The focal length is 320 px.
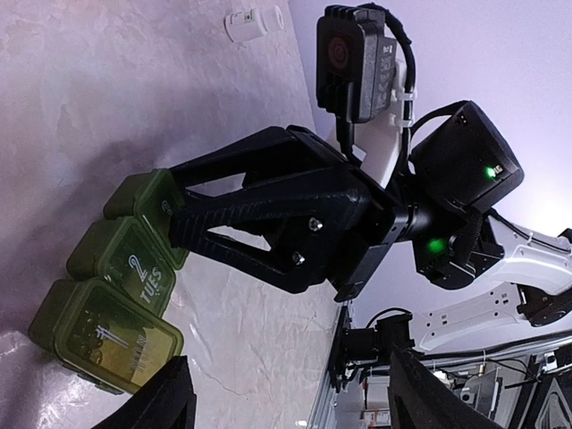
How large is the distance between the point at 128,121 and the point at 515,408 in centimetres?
563.0

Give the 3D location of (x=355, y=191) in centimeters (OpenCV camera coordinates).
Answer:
(3.0, -1.0, 13.8)

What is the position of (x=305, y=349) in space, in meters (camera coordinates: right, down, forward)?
(0.022, 0.166, 0.364)

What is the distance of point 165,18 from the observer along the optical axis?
0.17 m

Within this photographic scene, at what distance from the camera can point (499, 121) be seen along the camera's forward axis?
1.850 ft

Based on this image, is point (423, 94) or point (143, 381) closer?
point (143, 381)

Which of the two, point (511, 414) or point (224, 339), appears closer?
point (224, 339)

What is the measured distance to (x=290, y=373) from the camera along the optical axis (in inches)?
12.13

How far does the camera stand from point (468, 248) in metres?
0.21

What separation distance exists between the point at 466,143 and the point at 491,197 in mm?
48

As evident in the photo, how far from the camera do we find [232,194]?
130mm

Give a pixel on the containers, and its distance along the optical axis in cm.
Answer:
(117, 296), 9.1 cm

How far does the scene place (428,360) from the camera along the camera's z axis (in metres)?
0.74

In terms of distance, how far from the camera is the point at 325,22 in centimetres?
12.6

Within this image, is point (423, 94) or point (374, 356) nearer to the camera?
point (374, 356)

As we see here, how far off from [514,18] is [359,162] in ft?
2.31

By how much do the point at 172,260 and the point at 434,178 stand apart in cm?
16.7

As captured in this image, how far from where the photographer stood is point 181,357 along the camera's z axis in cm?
9.0
